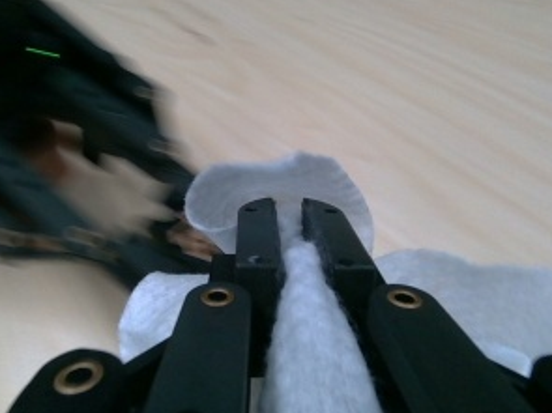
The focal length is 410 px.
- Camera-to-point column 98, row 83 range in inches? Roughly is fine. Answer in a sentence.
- The distance between the camera and point column 98, row 83 comes out to 6 in.
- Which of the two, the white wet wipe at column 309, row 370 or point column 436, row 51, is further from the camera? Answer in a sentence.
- Of the white wet wipe at column 309, row 370 and point column 436, row 51, the camera is farther from point column 436, row 51.
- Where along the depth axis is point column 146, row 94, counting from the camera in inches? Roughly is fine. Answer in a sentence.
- Looking through the camera, point column 146, row 94 is about 6 in away.
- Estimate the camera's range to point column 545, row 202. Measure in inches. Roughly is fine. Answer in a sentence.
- In this image, the depth of point column 545, row 202 is roughly 8 in.
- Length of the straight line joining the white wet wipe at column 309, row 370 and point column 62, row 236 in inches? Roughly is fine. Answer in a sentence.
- The 3D distance between the white wet wipe at column 309, row 370 and point column 62, row 236 comes to 3 in.
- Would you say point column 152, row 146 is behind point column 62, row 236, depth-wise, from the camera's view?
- yes
